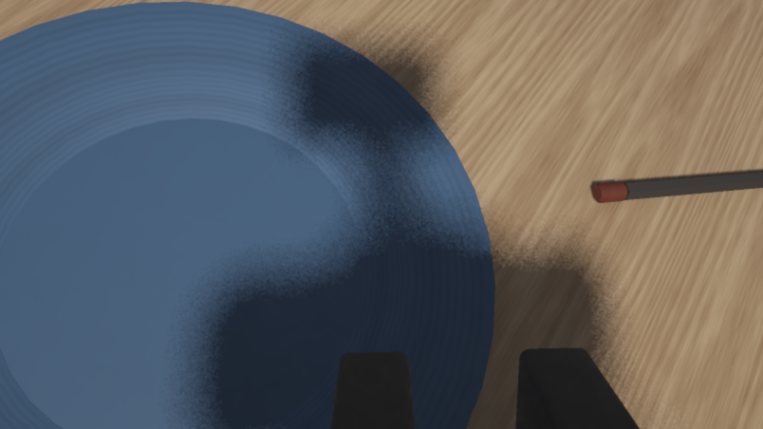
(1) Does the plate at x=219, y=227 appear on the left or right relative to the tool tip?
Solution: left
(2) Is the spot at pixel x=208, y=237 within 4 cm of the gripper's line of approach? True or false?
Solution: false
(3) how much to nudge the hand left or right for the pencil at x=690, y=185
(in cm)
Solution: 10.7 cm right
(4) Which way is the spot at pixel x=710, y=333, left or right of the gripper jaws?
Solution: right
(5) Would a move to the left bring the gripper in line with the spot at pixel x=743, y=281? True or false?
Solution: false
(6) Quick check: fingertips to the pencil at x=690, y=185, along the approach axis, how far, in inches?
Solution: 4.7 in
